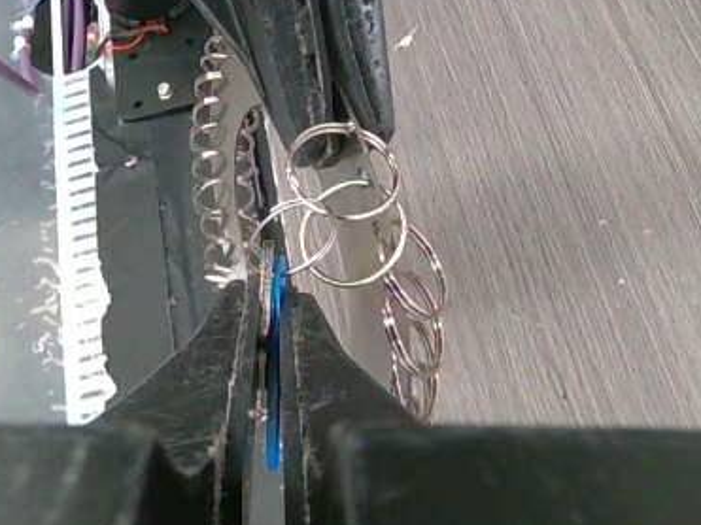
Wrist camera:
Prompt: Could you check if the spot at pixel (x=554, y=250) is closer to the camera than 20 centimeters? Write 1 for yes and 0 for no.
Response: 0

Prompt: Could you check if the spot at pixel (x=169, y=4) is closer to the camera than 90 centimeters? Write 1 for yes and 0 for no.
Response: 1

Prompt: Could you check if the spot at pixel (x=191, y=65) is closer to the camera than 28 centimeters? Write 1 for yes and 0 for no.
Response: 0

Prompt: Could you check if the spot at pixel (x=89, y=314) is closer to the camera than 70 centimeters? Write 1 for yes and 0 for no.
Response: 1

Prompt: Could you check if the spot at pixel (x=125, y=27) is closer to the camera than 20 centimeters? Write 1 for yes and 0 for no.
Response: 0

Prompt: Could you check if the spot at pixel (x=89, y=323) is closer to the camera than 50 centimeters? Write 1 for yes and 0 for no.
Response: 1

